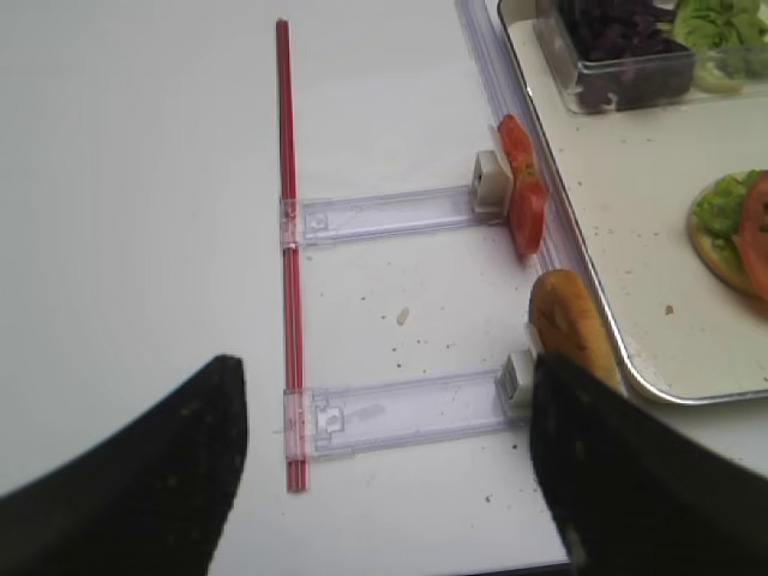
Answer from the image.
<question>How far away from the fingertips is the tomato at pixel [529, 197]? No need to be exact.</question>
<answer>Approx. 249 millimetres</answer>
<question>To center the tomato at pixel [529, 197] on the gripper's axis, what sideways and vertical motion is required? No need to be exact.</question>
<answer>Right: 86 millimetres, down: 22 millimetres</answer>
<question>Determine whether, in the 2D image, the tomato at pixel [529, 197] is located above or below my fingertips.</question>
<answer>Above</answer>
